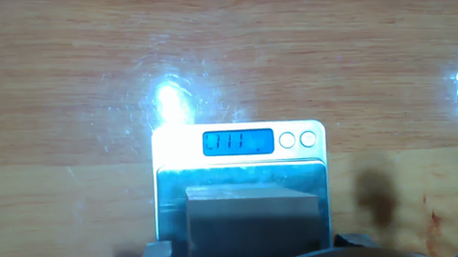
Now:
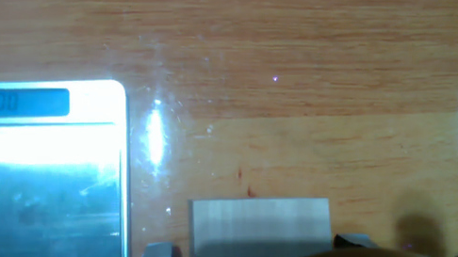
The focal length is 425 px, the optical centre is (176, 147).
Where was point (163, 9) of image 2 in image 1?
[349, 48]
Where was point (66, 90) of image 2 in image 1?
[270, 130]
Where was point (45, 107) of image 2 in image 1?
[253, 146]
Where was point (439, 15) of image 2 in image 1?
out of view
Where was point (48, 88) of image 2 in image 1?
[254, 128]
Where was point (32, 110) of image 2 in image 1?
[241, 149]
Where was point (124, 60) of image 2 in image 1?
[314, 97]
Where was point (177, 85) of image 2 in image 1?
[364, 119]
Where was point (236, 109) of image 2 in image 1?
[419, 140]
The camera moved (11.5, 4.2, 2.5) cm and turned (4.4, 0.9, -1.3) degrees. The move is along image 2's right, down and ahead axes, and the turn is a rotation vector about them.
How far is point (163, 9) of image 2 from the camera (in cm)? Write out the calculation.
Same point in image 1: (349, 48)
Lens distortion: small
Without the rotation = (349, 48) rotated by (-4.4, -0.9, 1.3) degrees = (341, 86)
Shift in x = 341 - 163 = 178 px
Pixels from centre = 341 - 176 = 165 px
Depth = (focal length * move right - pixels from centre * move ahead) / shift = (425 * 11.5 - 165 * 2.5) / 178 = (4887.5 - 412.5) / 178 = 4475 / 178 = 25.1 cm
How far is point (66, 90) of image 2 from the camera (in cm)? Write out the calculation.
Same point in image 1: (270, 130)
Lens distortion: small
Without the rotation = (270, 130) rotated by (-4.4, -0.9, 1.3) degrees = (263, 165)
Shift in x = 263 - 66 = 197 px
Pixels from centre = 263 - 176 = 87 px
Depth = (focal length * move right - pixels from centre * move ahead) / shift = (425 * 11.5 - 87 * 2.5) / 197 = (4887.5 - 217.5) / 197 = 4670 / 197 = 23.7 cm
